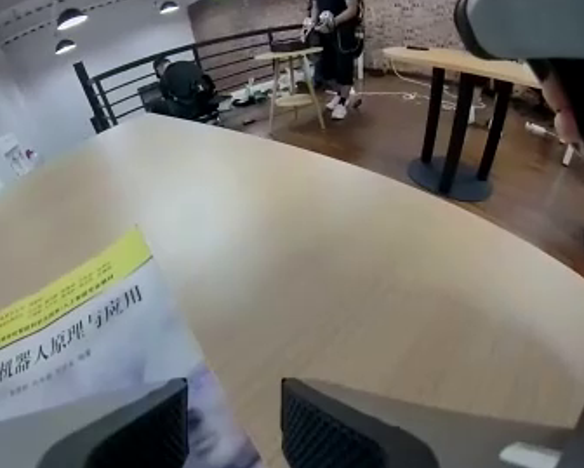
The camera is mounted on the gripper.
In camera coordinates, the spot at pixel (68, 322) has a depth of 124 millimeters.
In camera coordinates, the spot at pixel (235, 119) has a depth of 2999 millimeters.
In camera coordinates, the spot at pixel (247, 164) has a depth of 293 millimeters.
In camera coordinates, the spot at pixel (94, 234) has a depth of 213 millimeters.
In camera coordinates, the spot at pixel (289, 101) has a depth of 2494 millimeters.
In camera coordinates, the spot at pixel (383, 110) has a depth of 2857 millimeters.
